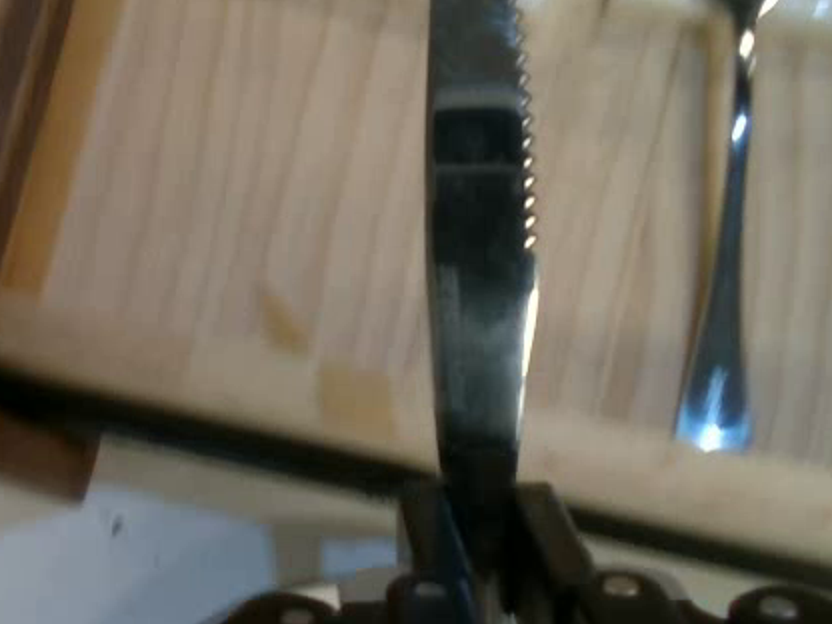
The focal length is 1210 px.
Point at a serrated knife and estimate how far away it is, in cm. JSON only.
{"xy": [481, 245], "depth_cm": 16.3}
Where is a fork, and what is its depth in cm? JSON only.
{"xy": [735, 165], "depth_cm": 38.3}
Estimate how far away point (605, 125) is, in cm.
39.2
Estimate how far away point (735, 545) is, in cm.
31.0
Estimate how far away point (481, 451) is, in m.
0.172
